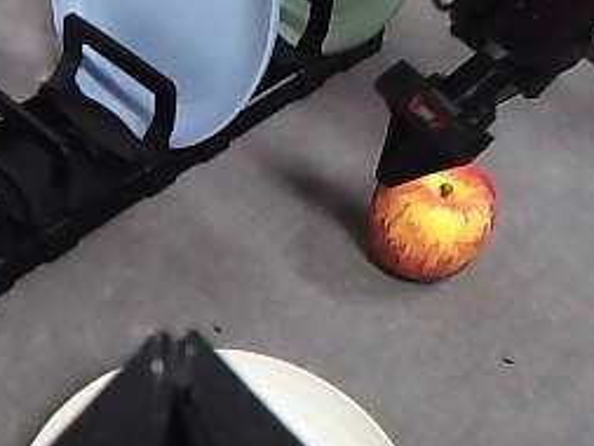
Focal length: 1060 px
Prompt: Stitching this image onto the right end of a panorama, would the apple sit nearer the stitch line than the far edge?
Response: no

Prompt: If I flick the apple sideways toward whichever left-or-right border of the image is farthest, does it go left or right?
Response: left

